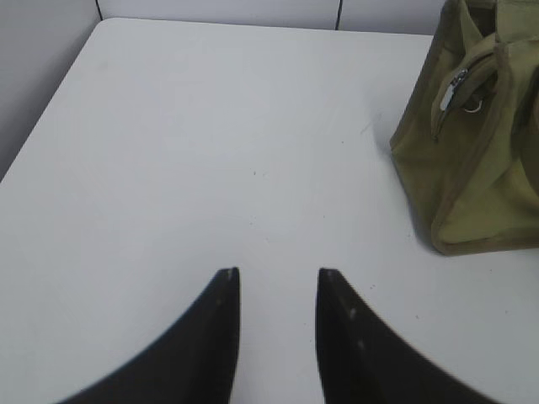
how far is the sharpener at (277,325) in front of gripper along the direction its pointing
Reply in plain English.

This photo doesn't show any sharpener.

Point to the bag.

(480,161)

